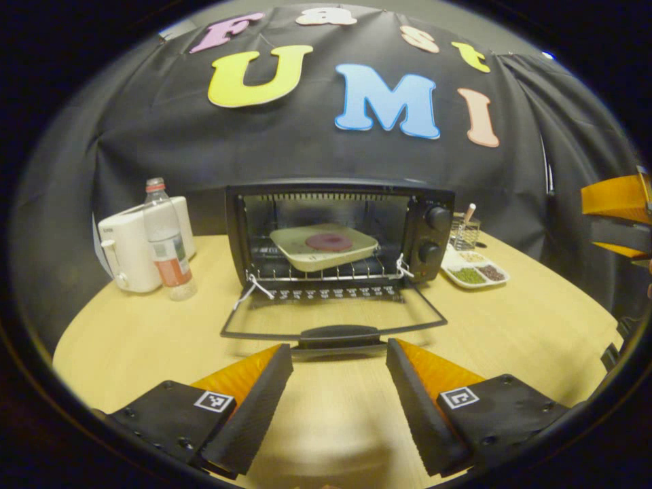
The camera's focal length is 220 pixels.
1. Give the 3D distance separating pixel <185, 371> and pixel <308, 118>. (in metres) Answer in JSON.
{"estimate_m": 0.703}
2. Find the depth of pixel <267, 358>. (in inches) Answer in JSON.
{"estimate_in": 4.6}
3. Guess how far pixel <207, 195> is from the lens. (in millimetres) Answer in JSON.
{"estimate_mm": 574}
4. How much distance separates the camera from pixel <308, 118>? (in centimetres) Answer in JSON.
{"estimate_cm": 53.4}
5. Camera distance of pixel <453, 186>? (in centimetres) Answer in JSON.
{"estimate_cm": 63.7}
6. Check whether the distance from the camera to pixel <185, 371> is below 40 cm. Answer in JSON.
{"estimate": true}
